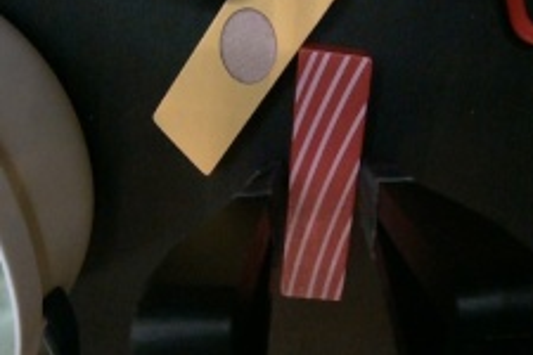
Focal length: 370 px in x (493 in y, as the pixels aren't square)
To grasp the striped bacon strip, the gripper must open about 0.024 metres.
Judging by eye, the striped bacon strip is 0.126 metres from the camera.
